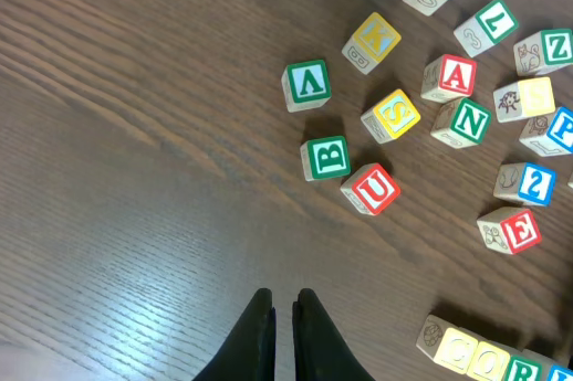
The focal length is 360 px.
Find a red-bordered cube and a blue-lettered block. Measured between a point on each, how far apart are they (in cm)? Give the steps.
Red-bordered cube: pixel (371, 189), depth ≈ 27.7 cm
Blue-lettered block: pixel (555, 131), depth ≈ 29.7 cm
Offset in the image plane ≈ 16.7 cm
Depth offset = 29.7 - 27.7 = 2.0 cm
Distance = √(offset in the image plane² + depth offset²) = √(16.7² + 2.0²) = 16.8 cm
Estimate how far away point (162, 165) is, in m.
0.29
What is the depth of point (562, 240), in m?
0.33
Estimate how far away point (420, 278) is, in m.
0.31
